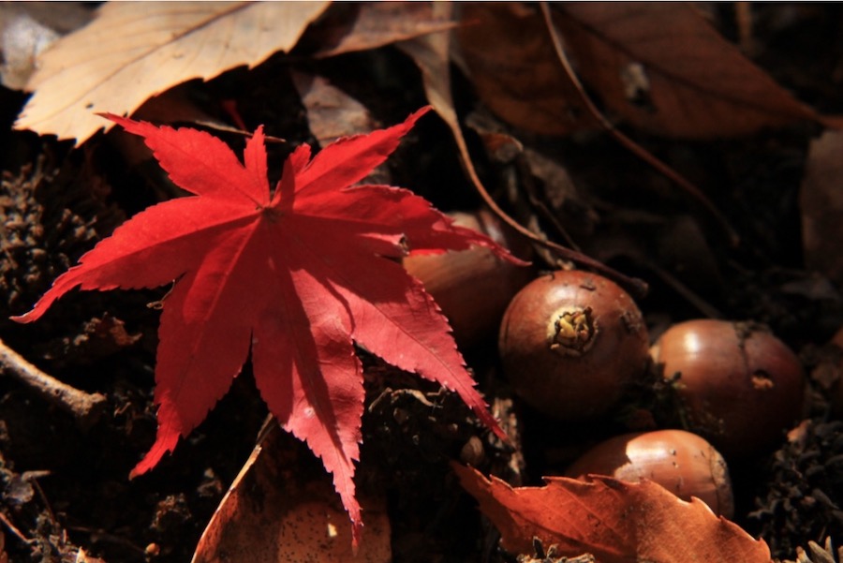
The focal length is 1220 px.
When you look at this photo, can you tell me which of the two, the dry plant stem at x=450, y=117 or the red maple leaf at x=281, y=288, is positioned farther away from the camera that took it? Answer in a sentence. Checking the dry plant stem at x=450, y=117 against the red maple leaf at x=281, y=288, the farther from the camera turns out to be the dry plant stem.
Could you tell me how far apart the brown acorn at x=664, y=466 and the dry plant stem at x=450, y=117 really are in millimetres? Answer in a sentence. The brown acorn at x=664, y=466 and the dry plant stem at x=450, y=117 sit about 53 mm from each other.
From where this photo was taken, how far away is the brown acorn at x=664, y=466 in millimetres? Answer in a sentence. Along the camera's viewing axis, the brown acorn at x=664, y=466 is 145 mm out.
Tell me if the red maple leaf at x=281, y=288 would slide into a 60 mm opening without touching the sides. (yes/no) Yes.
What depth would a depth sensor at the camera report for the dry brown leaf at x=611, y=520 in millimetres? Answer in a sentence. Looking through the camera, the dry brown leaf at x=611, y=520 is about 137 mm away.
